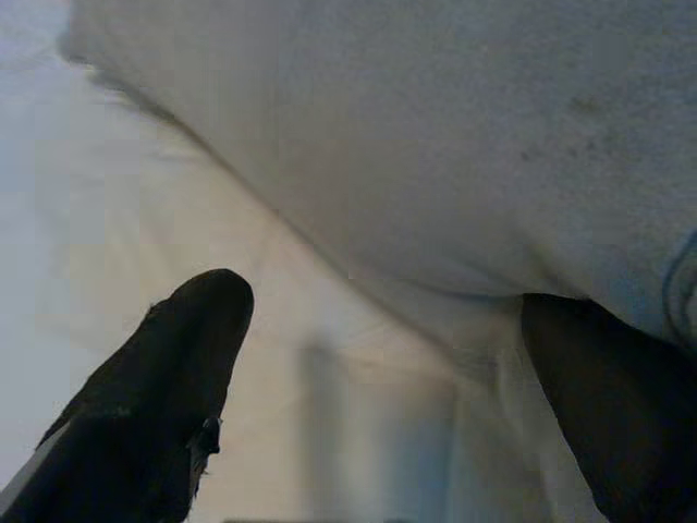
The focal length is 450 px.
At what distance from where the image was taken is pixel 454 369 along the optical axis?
0.177 m

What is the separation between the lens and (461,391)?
0.570 feet

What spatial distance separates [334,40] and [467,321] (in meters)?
0.084

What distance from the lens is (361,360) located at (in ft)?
0.611

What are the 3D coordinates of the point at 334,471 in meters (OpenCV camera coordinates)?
(-0.008, 0.081, 0.172)

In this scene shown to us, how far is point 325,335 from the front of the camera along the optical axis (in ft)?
0.635

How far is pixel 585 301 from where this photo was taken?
0.257 feet

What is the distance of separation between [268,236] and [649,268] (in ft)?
0.585

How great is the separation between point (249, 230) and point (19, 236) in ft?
0.485

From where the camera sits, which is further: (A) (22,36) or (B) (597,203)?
(A) (22,36)

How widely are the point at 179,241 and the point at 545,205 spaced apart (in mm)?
203

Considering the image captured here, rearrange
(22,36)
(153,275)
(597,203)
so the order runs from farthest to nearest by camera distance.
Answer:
(22,36) > (153,275) > (597,203)

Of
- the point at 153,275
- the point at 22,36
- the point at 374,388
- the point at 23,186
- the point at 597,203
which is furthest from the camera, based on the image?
the point at 22,36

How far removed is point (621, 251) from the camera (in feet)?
0.206

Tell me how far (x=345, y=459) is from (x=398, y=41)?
0.152 m

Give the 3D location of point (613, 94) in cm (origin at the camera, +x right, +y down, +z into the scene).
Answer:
(3.4, -2.2, 5.8)

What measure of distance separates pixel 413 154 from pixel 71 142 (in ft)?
0.951

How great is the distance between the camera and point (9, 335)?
0.228 meters

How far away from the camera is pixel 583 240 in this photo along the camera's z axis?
0.216 ft

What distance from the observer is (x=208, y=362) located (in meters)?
0.078

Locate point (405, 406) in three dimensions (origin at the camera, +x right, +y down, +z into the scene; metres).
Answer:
(0.020, 0.057, 0.176)

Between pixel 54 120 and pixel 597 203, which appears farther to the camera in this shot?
pixel 54 120

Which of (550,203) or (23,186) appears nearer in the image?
(550,203)
